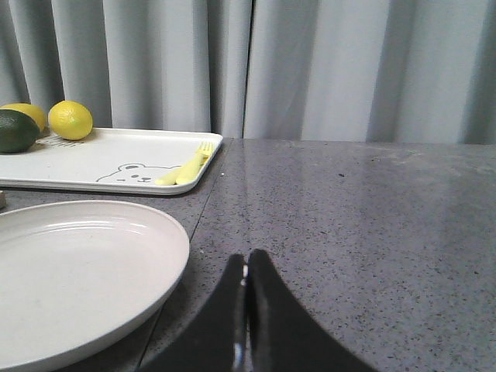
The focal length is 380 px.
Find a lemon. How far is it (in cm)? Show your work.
Pixel: (70, 119)
Opposite edges: (70, 101), (70, 139)
Size in the image = 139 − 101 = 38 px
Real size ≈ 6.3 cm
Distance from the camera = focal length × real size ÷ size in the image = 380 × 6.3 ÷ 38 = 63.0 cm
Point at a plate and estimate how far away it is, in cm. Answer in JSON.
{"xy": [90, 266], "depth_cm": 30.5}
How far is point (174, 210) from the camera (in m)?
0.411
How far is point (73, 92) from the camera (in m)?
0.725
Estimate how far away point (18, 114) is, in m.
0.573
